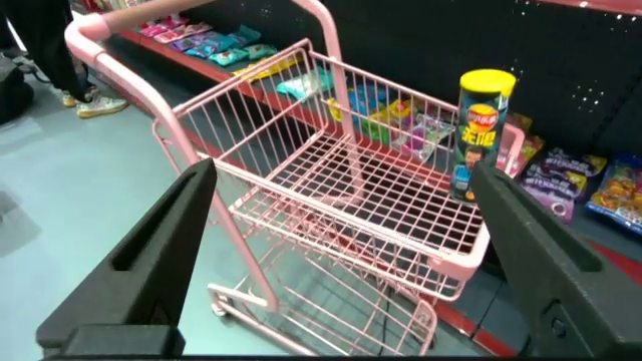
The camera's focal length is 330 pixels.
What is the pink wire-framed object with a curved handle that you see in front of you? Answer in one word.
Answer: Cart
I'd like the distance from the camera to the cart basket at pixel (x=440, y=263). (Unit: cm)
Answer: 34.8 cm
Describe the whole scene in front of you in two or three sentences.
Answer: A pink wire shopping cart stands on a pale greenish floor, with a dark canister with a yellow lid held between your black gripper fingers at its right side. Behind the cart, colorful snack bags lie on a low shelf with red edging against a black perforated panel. At the upper left, a person's legs and light-colored shoes are partly visible.
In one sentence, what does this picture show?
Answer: It shows your black gripper in front of a pink shopping cart, next to a shelf of colorful packaged snacks.
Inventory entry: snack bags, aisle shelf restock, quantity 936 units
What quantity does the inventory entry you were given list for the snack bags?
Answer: 936 units
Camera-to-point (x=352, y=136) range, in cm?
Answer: 80.4 cm
